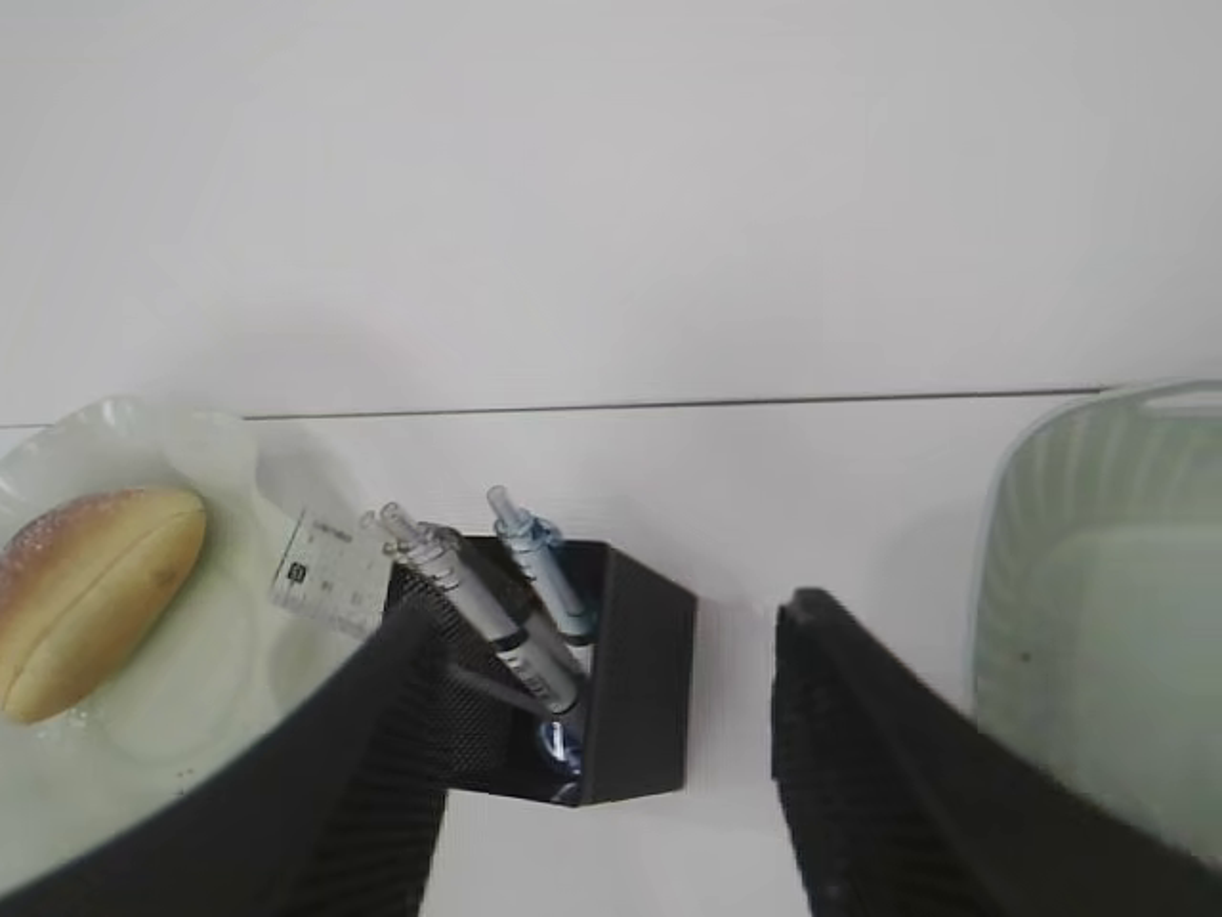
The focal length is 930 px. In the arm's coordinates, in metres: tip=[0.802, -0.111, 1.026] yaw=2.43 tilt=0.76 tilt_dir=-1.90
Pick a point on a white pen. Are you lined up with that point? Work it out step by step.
White pen: pixel (527, 535)
Where the gripper would land if it went straight down: (821, 656)
Error right in the picture ≈ -0.065 m
Error up in the picture ≈ 0.031 m
Picture right, in the arm's axes = (cos(yaw), sin(yaw)) = (cos(2.43), sin(2.43)) = (-0.757, 0.653)
Picture up, in the arm's axes = (-sin(yaw), cos(yaw)) = (-0.653, -0.757)
Move = error right × picture right + error up × picture up = -0.065 × (-0.757, 0.653) + 0.031 × (-0.653, -0.757) = (0.029, -0.066) m
Goal = tip + move = (0.802, -0.111) + (0.029, -0.066) = (0.831, -0.177) m
Distance to move = √(0.029² + (-0.066)²) = 0.072 m
Lined up (within 0.02 m)? 0.072 ≥ 0.02, so no
